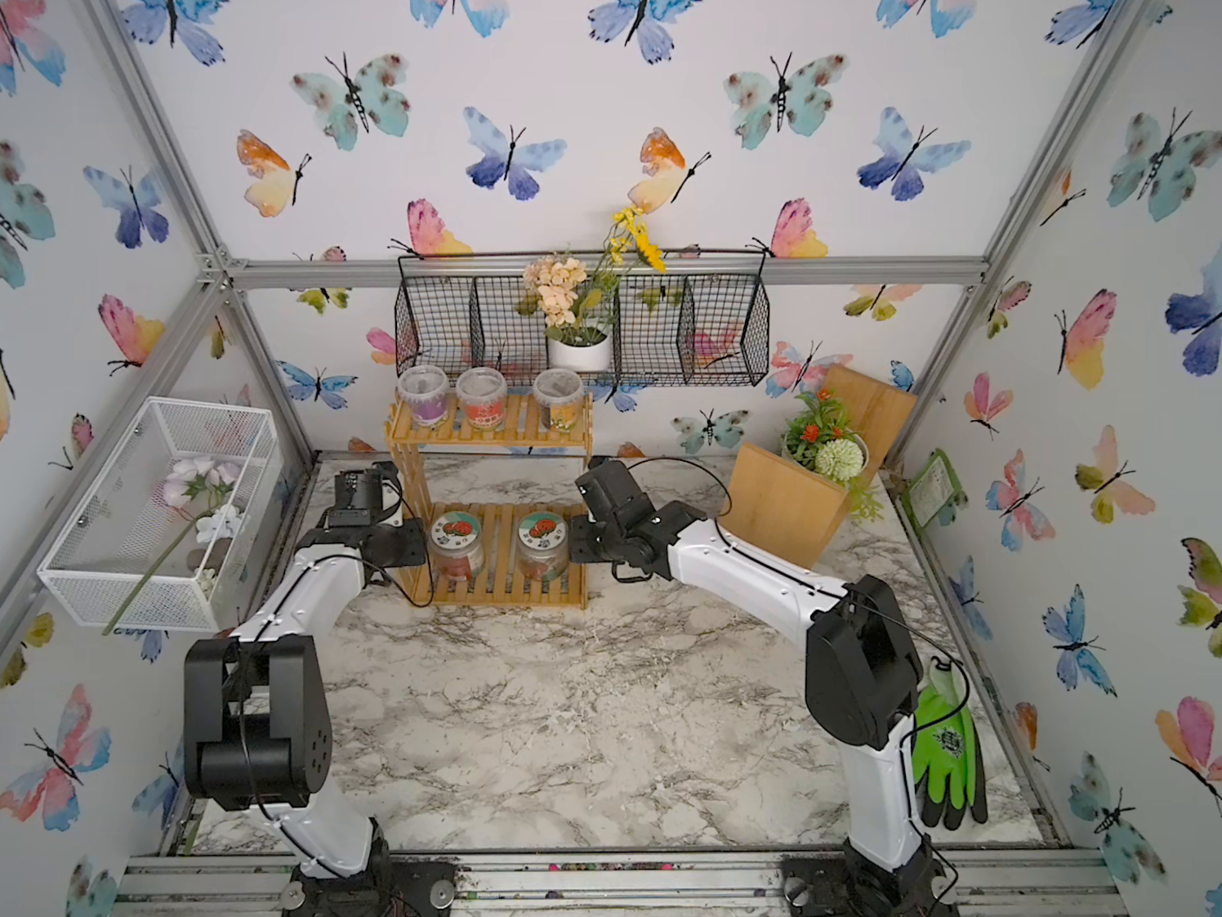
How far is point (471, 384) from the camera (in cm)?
85.8
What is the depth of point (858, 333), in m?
1.049
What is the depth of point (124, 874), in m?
0.771
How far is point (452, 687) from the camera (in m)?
0.932
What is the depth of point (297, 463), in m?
1.248
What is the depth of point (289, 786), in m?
0.471
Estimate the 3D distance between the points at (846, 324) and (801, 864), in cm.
83.0
